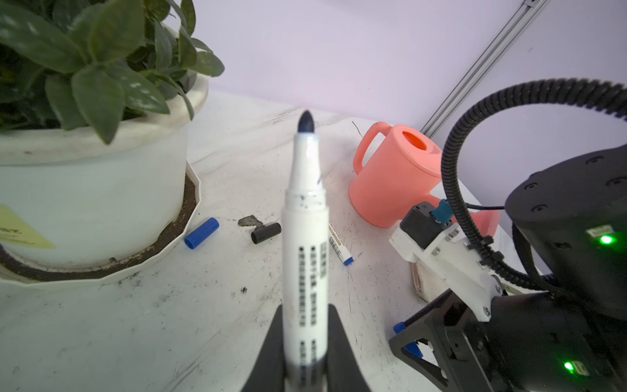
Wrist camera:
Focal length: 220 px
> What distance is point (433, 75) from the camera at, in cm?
57.0
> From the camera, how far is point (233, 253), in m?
0.235
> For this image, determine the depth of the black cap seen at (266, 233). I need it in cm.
25.4
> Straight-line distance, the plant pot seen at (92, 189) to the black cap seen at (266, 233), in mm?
156
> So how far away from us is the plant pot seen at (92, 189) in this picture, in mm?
125
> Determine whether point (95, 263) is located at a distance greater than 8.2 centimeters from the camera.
Yes
